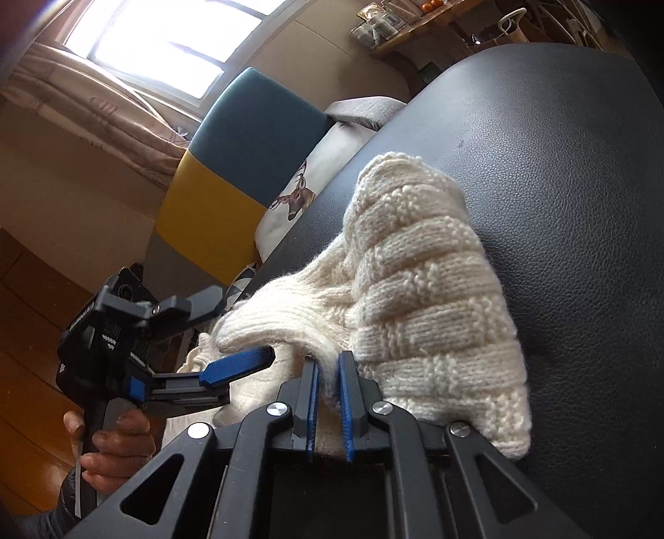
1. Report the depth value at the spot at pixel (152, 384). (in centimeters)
15.5 cm
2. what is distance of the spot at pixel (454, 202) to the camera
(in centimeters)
9.0 cm
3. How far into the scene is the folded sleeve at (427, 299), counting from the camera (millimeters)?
84 mm
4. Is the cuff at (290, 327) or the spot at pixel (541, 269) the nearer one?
the spot at pixel (541, 269)
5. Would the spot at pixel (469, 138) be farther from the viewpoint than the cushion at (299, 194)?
no
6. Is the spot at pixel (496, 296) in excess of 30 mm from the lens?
yes
